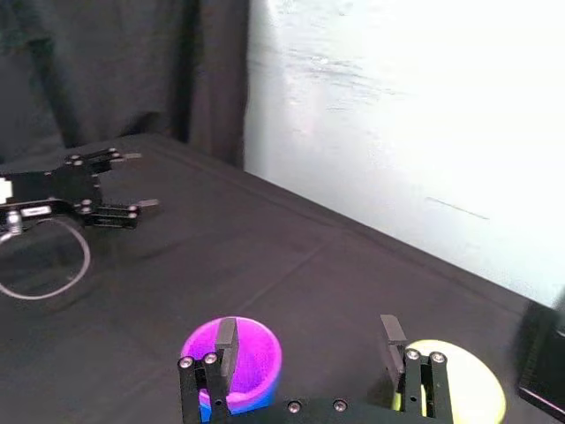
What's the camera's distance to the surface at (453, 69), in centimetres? Close to 61.0 centimetres.
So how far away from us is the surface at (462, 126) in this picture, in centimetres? It's roughly 63.4 centimetres from the lens.
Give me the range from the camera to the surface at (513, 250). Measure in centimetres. Approximately 65.1 centimetres.
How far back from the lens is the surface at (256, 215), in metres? I'd say 0.551 metres.
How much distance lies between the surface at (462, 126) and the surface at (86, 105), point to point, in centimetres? Roughly 75.9 centimetres in a straight line.
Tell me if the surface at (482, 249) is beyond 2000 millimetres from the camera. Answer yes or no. No.
